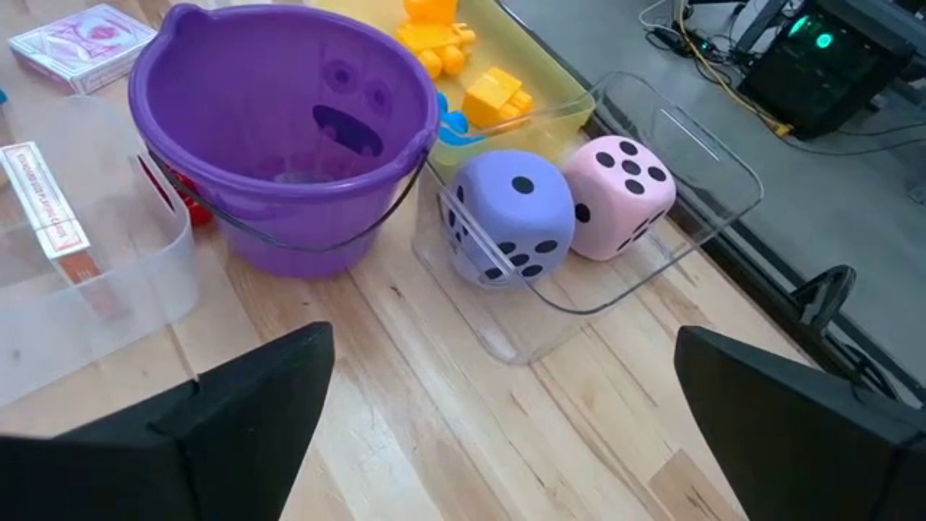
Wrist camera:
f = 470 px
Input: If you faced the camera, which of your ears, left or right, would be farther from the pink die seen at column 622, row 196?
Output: right
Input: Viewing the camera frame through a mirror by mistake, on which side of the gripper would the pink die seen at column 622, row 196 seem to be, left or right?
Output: left
